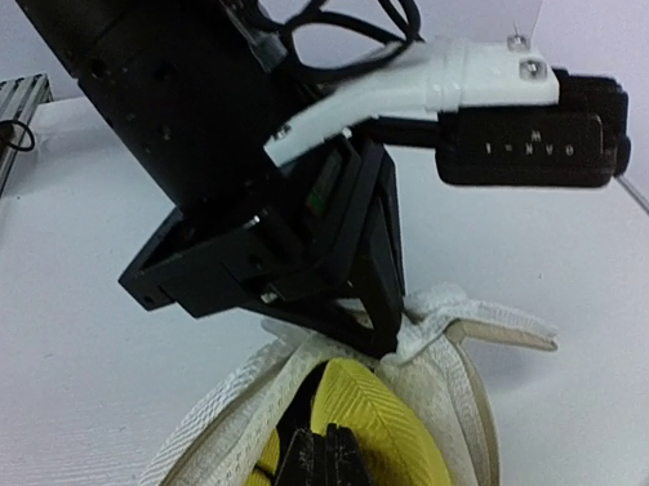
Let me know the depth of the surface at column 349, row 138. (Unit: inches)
Looks like 5.4 in.

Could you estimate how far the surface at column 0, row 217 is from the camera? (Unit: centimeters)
I'd say 34.9 cm.

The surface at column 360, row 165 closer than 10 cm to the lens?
No.

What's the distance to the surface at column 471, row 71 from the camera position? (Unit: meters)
I'd estimate 0.093 m.

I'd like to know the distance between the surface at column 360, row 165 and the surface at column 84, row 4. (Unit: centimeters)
About 9.4 cm.

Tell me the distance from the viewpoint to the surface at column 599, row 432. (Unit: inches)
Depth: 10.2 in.

